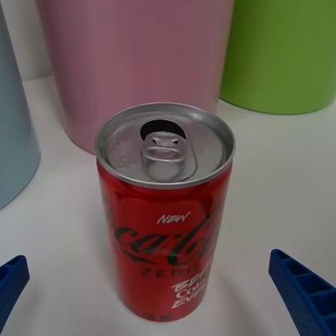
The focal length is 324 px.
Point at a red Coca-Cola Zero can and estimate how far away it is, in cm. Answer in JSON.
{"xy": [164, 212], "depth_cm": 10.9}
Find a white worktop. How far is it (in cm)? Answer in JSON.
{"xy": [284, 177], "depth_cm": 25.2}
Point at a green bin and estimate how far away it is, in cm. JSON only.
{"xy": [293, 3], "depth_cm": 25.4}
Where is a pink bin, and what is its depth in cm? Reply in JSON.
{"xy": [128, 11], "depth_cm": 19.1}
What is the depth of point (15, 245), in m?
0.208
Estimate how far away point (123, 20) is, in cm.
19.5
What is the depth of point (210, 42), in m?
0.222
